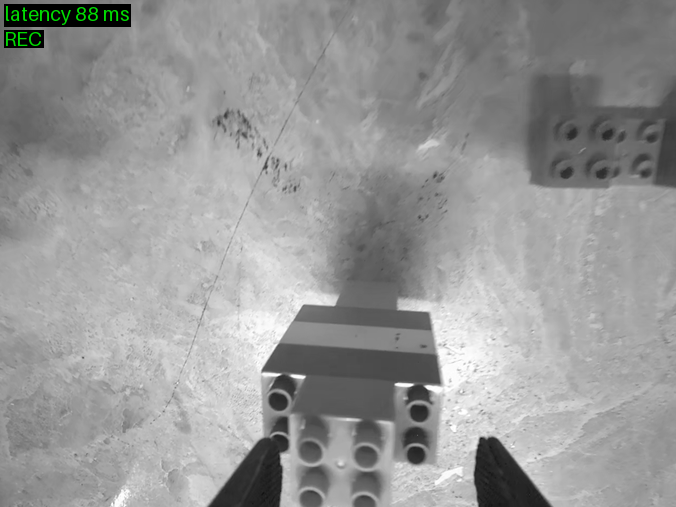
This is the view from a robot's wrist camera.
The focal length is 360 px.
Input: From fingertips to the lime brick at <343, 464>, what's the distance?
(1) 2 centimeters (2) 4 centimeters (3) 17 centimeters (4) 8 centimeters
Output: 1
